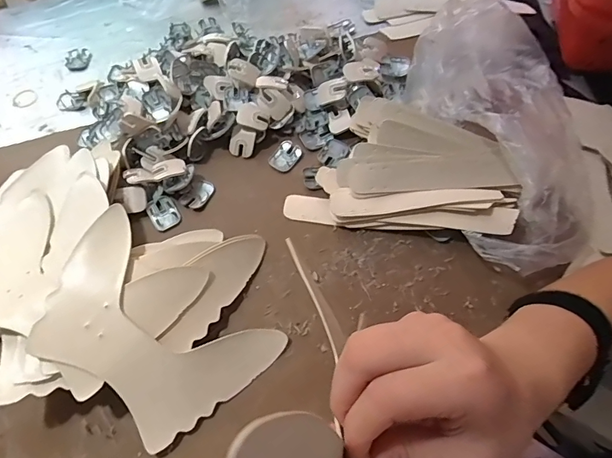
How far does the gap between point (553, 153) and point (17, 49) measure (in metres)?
0.740

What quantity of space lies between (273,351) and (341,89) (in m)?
0.332

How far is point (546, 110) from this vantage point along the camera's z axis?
42.6 centimetres

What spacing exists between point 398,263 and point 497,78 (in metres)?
0.224

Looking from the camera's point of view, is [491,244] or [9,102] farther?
[9,102]

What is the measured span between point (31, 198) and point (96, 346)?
186mm

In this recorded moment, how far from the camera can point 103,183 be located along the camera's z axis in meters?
0.451

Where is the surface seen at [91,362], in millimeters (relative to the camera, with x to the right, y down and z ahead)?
(-184, 114, 361)

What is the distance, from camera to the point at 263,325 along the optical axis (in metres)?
0.425

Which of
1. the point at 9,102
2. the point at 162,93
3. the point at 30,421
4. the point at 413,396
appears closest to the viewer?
the point at 413,396

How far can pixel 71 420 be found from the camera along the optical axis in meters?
0.391

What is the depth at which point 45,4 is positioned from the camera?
66.7cm

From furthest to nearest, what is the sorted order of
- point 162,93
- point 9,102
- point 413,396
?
point 9,102, point 162,93, point 413,396

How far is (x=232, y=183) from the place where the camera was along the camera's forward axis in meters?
0.501

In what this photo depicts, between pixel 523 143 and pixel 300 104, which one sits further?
pixel 300 104

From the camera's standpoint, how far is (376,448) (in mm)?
212

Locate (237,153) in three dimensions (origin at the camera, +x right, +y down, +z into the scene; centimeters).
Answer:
(-8.5, -9.4, 51.5)

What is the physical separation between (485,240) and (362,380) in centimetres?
28.3

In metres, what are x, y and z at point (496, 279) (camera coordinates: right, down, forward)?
(0.198, 0.052, 0.438)

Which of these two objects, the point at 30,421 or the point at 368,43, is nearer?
the point at 30,421

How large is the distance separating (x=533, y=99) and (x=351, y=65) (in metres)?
0.221

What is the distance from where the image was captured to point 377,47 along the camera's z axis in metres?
0.570

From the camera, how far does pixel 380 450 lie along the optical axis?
0.212 metres
